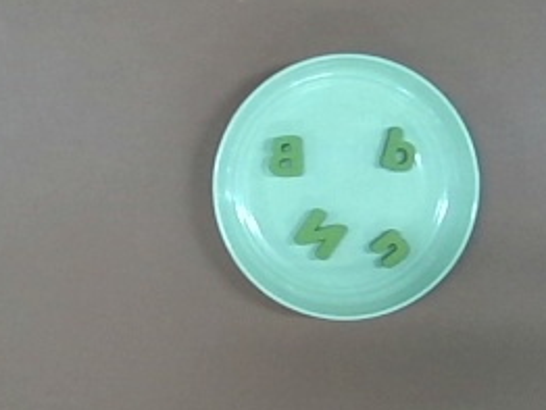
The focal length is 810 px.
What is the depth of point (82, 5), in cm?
62.3
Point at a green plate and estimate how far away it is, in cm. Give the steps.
Position in the image: (353, 142)
Edge pixels: (213, 187), (478, 187)
Apparent span = 478 − 213 = 265 px
True span ≈ 19.9 cm
Distance = focal length × true span ÷ apparent span = 810 × 19.9 ÷ 265 = 60.8 cm
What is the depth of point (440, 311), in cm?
63.6
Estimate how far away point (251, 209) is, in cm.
62.5
